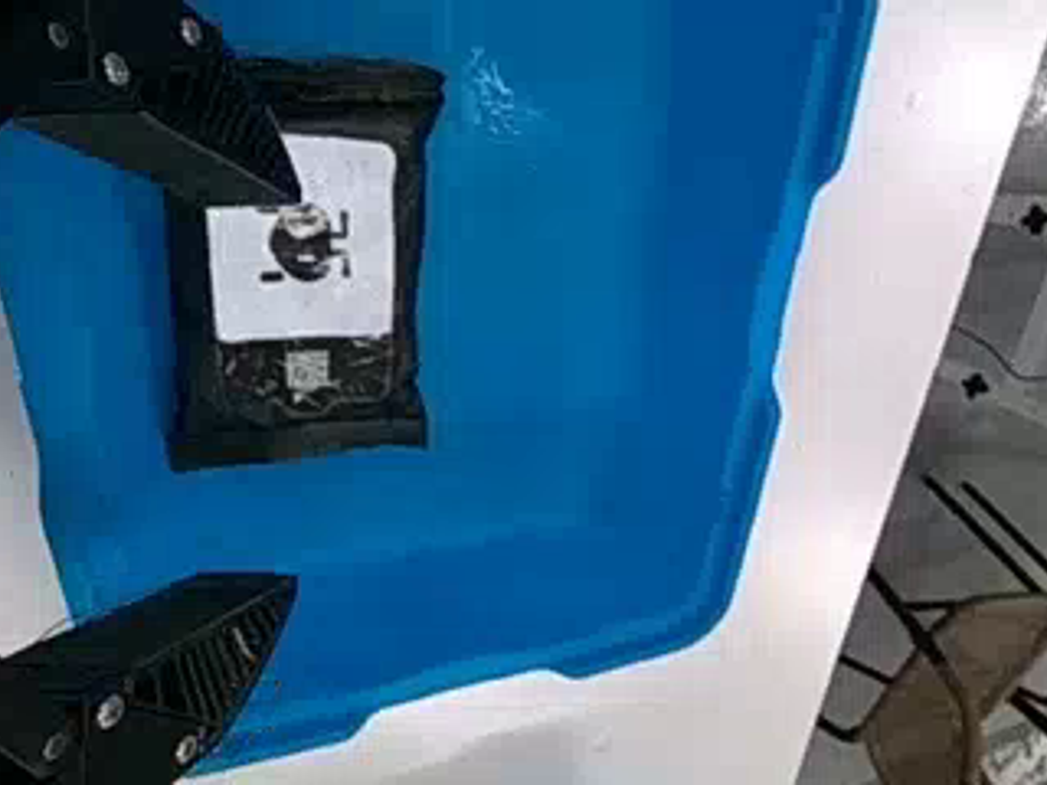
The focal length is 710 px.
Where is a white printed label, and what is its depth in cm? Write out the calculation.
Position in the image: (302, 263)
Opposite edges: (301, 135), (301, 338)
Apparent size = 338 - 135 = 203 px
Actual size ≈ 6.5 cm
Distance from the camera = focal length × actual size / apparent size = 710 × 6.5 / 203 = 22.7 cm
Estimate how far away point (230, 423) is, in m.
0.240
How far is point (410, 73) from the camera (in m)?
0.221
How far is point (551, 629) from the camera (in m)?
0.298
